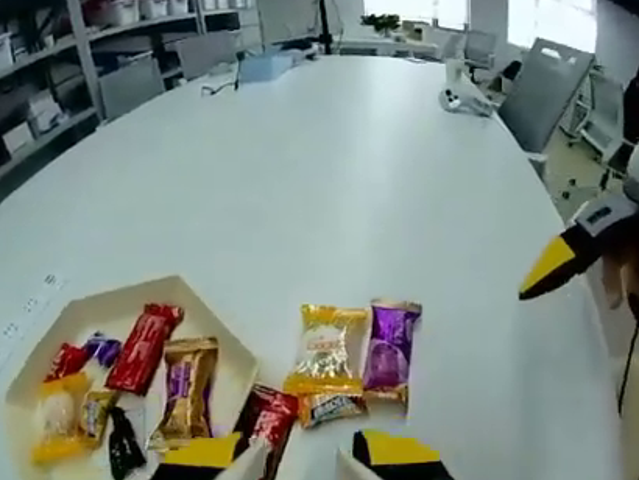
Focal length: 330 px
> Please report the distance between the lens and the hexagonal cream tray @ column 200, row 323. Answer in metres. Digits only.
0.226
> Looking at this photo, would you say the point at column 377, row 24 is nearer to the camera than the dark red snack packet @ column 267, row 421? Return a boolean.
False
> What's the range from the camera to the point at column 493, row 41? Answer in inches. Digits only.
131.3
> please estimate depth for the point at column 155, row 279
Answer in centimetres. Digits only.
23.8
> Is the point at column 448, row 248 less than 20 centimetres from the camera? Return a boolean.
False
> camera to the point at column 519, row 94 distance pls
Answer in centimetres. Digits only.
86.2
